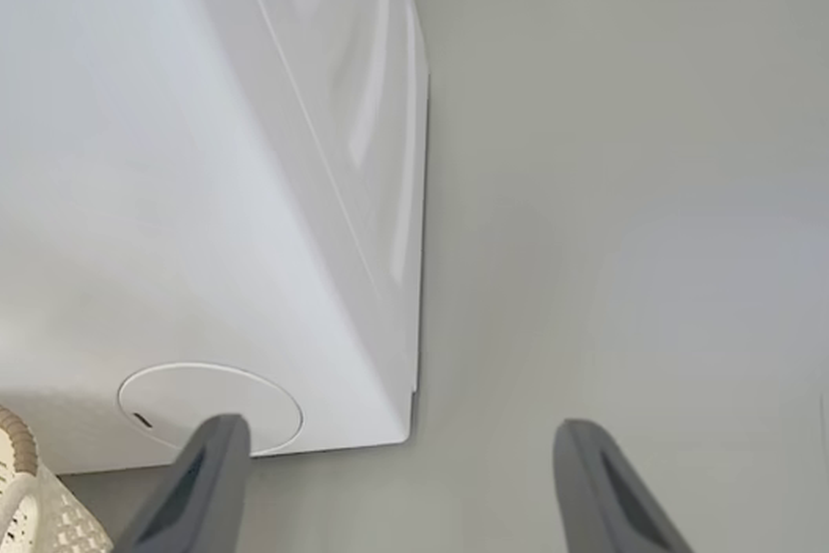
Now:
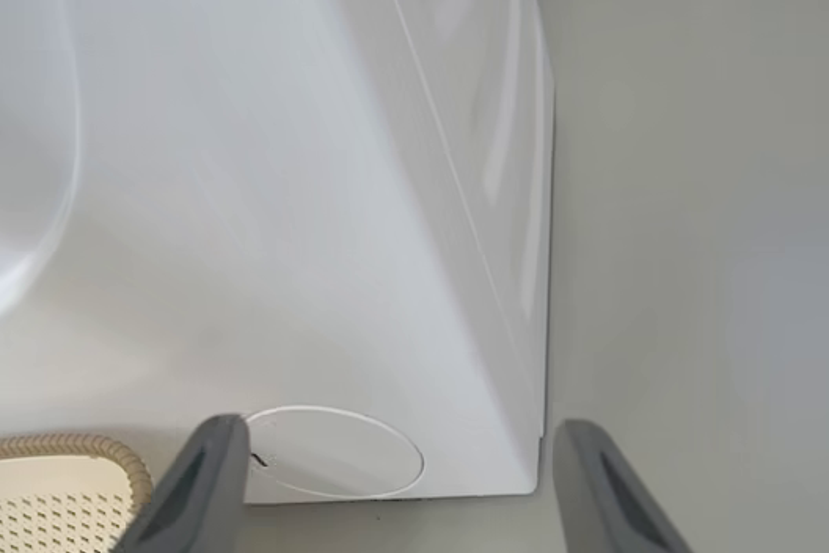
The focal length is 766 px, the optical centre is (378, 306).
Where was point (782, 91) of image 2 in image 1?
[633, 70]
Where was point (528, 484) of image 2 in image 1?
[400, 435]
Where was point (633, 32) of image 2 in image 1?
[503, 14]
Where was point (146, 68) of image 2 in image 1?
[6, 29]
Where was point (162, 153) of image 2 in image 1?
[26, 112]
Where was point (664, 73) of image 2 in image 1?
[530, 52]
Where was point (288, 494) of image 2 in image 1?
[173, 454]
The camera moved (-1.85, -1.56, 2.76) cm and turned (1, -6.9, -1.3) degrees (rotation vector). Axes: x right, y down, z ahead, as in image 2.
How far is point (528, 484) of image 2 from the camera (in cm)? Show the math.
In image 1: (400, 435)
Lens distortion: small
With the camera's turn undone = (400, 435) rotated by (-1, 6.9, 1.3) degrees = (490, 452)
Shift in x = 490 - 528 = -38 px
Pixels from centre = 490 - 378 = 112 px
Depth = (focal length · move right - pixels from centre · move ahead) / shift = (766 · (-1.85) - 112 · 2.76) / (-38) = (-1417.1 - 309.12) / (-38) = -1726.22 / (-38) = 45.4 cm
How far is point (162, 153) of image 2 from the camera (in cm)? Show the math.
In image 1: (26, 112)
Lens distortion: small
With the camera's turn undone = (26, 112) rotated by (-1, 6.9, 1.3) degrees = (138, 128)
Shift in y = 128 - 153 = -25 px
Pixels from centre = 128 - 306 = -178 px
Depth = (focal length · move down - pixels from centre · move ahead) / shift = (766 · (-1.56) - (-178) · 2.76) / (-25) = (-1194.96 - (-491.28)) / (-25) = -703.68 / (-25) = 28.1 cm
